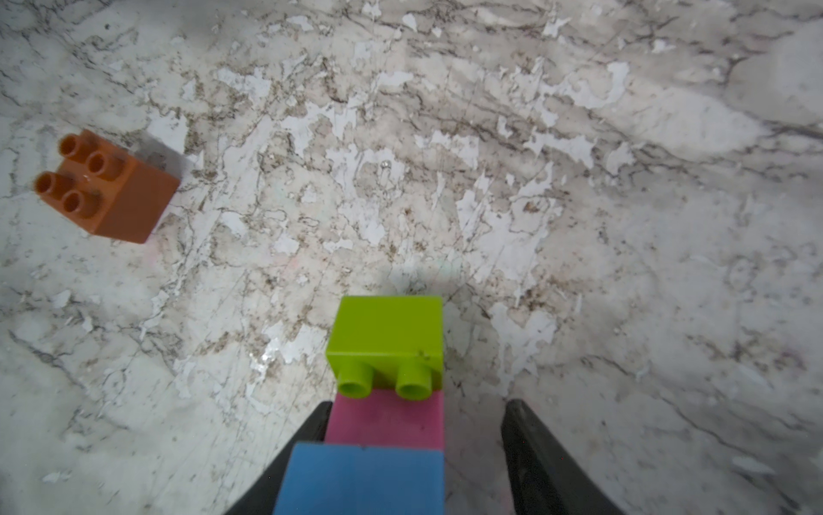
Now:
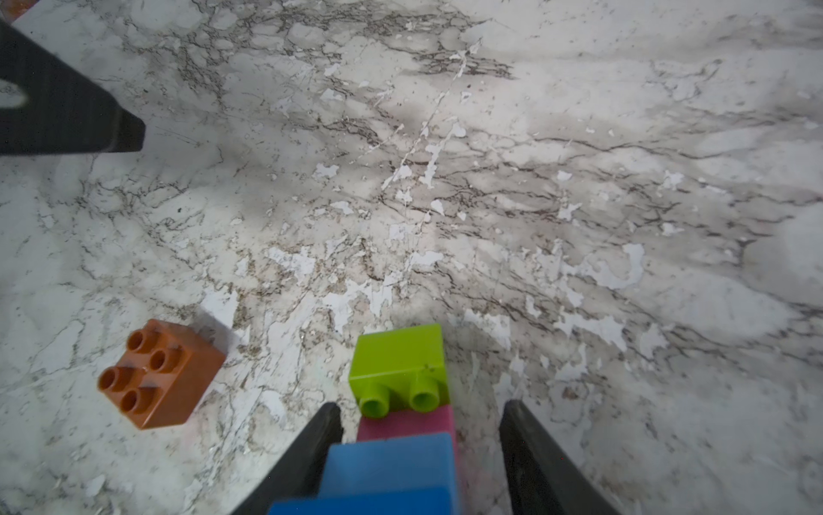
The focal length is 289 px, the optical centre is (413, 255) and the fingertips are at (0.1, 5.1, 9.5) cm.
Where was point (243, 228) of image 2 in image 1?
[186, 47]
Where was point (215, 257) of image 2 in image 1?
[157, 80]
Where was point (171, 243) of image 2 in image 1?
[102, 64]
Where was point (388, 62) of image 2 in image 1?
out of view
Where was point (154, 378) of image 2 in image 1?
[97, 185]
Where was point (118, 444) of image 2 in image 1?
[77, 264]
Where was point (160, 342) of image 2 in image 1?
[99, 150]
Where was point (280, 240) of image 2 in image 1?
[230, 61]
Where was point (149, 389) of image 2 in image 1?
[93, 196]
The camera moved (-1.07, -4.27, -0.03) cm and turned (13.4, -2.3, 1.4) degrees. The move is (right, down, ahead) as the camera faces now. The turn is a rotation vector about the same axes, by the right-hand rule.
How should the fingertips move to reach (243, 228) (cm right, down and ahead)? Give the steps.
Match in image 1: (186, 47)
Lens distortion: small, but non-square pixels can throw off triangulation
Depth by eye ≈ 16.6 cm
Right of the camera = (x - centre x) × depth / focal length = (243 - 413) × 16.6 / 289 = -9.8 cm
Down from the camera = (y - centre y) × depth / focal length = (228 - 255) × 16.6 / 289 = -1.6 cm
From the fingertips = (right, down, depth) - fingertips = (-9.8, -1.6, 16.6) - (0.1, 5.1, 9.5) = (-9.9, -6.7, 7.1) cm
Between the fingers? no
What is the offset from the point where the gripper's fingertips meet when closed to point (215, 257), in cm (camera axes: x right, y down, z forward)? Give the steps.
Match in image 1: (157, 80)
Lens distortion: small, but non-square pixels can throw off triangulation
Depth by eye ≈ 16.2 cm
Right of the camera = (x - centre x) × depth / focal length = (215 - 413) × 16.2 / 289 = -11.1 cm
Down from the camera = (y - centre y) × depth / focal length = (257 - 255) × 16.2 / 289 = 0.1 cm
From the fingertips = (right, down, depth) - fingertips = (-11.1, 0.1, 16.2) - (0.1, 5.1, 9.5) = (-11.2, -5.0, 6.7) cm
Between the fingers? no
